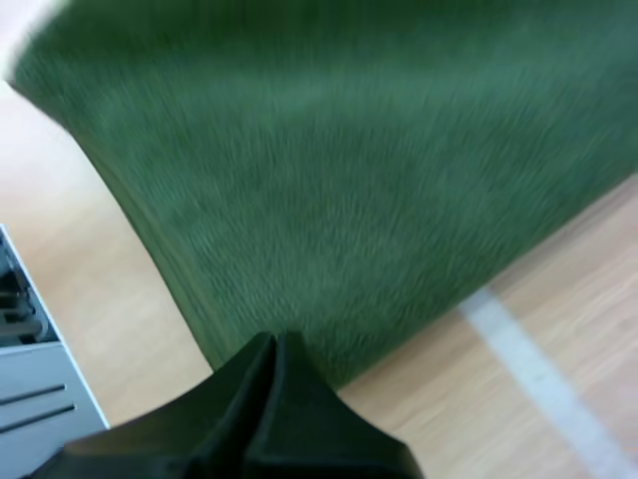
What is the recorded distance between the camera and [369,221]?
14.1cm

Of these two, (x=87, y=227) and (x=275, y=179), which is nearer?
(x=275, y=179)

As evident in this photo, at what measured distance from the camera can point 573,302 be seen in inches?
5.52

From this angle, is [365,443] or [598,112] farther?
[598,112]

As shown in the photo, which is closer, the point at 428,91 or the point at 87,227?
the point at 428,91

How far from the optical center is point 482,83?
5.52 inches

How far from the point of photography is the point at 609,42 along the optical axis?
136 mm

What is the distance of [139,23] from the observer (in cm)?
16.1

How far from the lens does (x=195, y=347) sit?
0.16 m

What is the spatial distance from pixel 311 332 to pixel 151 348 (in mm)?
75

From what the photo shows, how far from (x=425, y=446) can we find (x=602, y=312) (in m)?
0.08

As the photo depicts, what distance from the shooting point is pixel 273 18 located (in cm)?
15.6

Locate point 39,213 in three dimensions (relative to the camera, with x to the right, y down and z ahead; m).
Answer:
(-0.137, -0.014, 0.185)

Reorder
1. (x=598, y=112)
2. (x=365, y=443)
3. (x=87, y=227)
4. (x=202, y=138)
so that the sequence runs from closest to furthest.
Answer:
(x=365, y=443), (x=598, y=112), (x=202, y=138), (x=87, y=227)

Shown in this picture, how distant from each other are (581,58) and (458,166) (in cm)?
5.7

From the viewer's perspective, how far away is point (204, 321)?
0.15 metres

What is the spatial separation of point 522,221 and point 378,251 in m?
0.05

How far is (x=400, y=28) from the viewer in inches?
5.85

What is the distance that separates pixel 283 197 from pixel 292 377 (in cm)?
7.9

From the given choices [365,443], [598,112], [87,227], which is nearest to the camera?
[365,443]

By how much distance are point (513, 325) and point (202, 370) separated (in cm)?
12.3

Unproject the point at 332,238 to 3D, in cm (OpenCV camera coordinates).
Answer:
(0.3, -0.2, 14.3)

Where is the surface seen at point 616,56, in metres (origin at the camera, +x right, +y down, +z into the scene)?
(0.103, -0.065, 0.135)
